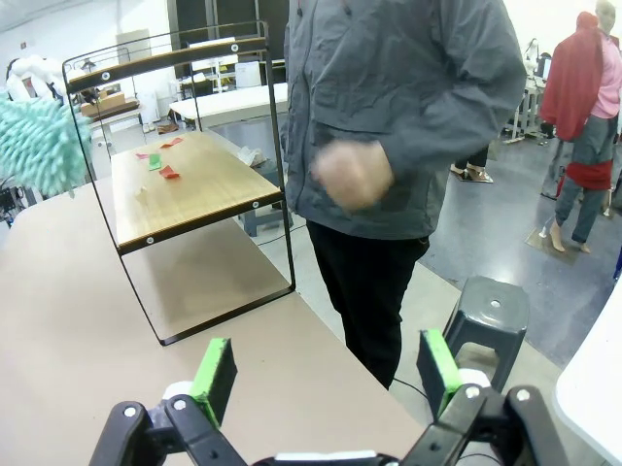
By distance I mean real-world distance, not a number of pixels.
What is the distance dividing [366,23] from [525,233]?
2143mm

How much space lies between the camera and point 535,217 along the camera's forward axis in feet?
7.26

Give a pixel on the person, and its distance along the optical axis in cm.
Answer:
(408, 108), 46.8 cm

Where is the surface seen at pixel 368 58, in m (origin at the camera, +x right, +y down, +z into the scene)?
(0.083, -0.264, 0.450)

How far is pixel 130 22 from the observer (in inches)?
181.11

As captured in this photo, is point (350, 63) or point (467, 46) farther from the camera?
point (350, 63)

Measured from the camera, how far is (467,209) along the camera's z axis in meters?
2.38

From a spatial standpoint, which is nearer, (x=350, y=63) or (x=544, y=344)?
(x=350, y=63)

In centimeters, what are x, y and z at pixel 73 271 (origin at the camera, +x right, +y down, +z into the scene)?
(-46.7, 5.6, 57.6)

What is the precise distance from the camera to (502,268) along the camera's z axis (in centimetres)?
177.8

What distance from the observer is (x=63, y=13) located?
370.1 cm

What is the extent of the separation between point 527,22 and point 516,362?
183.22 inches

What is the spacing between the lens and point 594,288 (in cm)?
152.9

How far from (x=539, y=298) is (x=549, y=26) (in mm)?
4168

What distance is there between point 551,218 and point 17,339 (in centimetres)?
289.6

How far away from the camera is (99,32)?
4.31m

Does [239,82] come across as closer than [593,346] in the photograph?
No

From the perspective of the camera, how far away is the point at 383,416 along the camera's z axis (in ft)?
1.10
